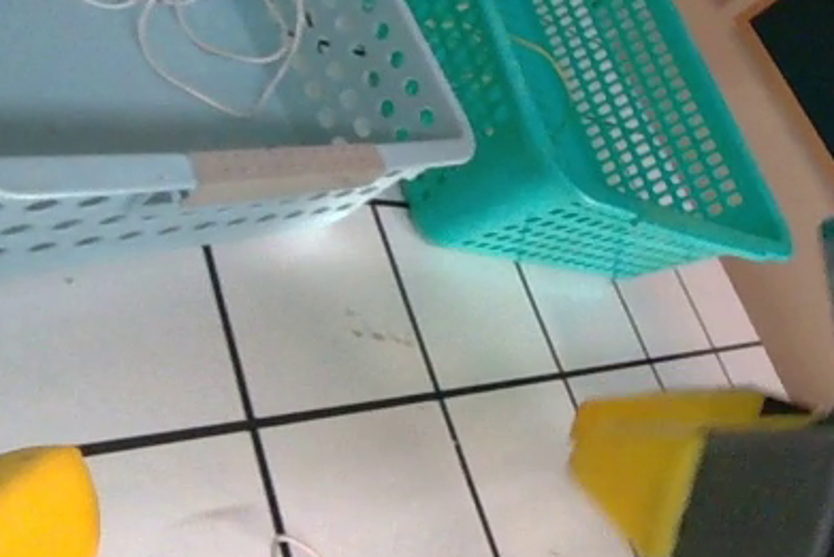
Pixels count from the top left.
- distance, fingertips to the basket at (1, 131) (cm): 26.0
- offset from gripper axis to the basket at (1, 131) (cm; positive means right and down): [-17.1, 3.8]
